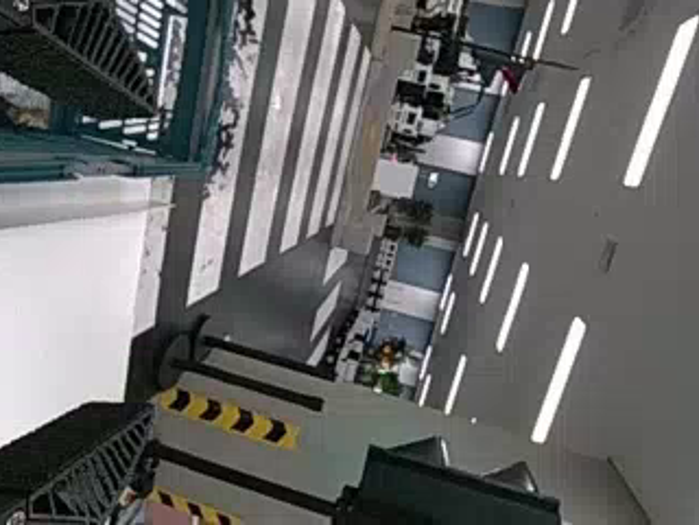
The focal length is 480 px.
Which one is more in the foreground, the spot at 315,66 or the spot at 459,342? the spot at 315,66
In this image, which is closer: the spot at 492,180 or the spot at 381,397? the spot at 381,397
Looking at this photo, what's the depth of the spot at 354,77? 18.0ft
